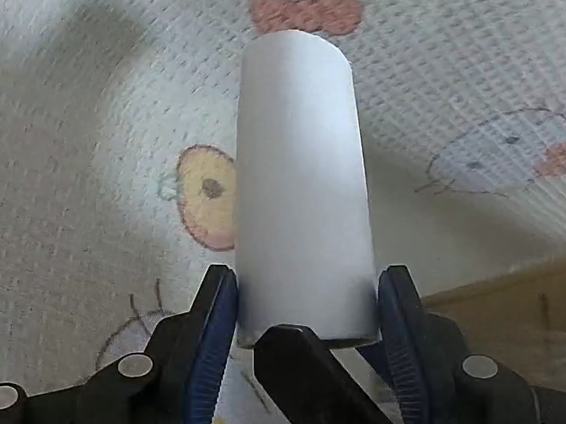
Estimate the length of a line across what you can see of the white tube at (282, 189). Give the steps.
True size ≈ 3.6 cm
Edge pixels: (236, 190), (367, 188)
Size in pixels = √((367 − 236)² + (190 − 188)²) = 131 px
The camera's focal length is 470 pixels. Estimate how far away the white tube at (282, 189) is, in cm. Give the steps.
Distance = focal length × true size ÷ size in pixels = 470 × 3.6 ÷ 131 = 12.9 cm
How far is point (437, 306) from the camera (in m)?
0.272
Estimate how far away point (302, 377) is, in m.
0.094
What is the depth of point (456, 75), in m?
0.260
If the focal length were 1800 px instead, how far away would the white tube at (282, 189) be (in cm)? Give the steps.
Distance = focal length × true size ÷ size in pixels = 1800 × 3.6 ÷ 131 = 49.5 cm
